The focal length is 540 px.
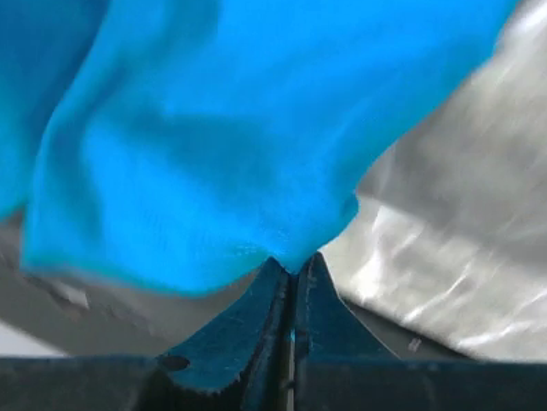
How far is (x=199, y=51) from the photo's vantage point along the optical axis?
0.558 feet

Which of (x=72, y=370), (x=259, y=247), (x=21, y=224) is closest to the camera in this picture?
(x=72, y=370)

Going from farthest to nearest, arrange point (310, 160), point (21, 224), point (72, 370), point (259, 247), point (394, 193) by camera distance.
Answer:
point (21, 224) > point (394, 193) > point (310, 160) > point (259, 247) > point (72, 370)

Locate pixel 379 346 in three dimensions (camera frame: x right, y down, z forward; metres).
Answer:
(0.017, 0.022, 0.084)

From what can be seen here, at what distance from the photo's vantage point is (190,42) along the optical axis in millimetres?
170

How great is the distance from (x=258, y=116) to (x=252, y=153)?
13mm

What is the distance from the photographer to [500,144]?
15.8cm

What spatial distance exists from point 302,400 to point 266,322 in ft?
0.20

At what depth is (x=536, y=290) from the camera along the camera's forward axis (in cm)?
17.9

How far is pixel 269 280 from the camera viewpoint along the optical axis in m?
0.12

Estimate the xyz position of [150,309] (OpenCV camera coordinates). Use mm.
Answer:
(-55, 47, 252)

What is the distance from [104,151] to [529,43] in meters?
0.13

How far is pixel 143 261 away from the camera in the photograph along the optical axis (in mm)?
172

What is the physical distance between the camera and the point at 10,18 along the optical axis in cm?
17.0

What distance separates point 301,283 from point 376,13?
79 mm

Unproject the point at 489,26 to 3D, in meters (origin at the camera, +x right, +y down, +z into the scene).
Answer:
(0.057, -0.047, 0.139)

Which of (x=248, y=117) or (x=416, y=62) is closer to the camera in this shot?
(x=416, y=62)

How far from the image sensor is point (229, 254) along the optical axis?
5.85 inches

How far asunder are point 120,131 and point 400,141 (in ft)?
0.29

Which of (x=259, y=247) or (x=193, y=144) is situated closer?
(x=259, y=247)

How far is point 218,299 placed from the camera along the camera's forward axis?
23.4 centimetres

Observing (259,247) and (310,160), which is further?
(310,160)

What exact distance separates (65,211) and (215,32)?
2.88 inches
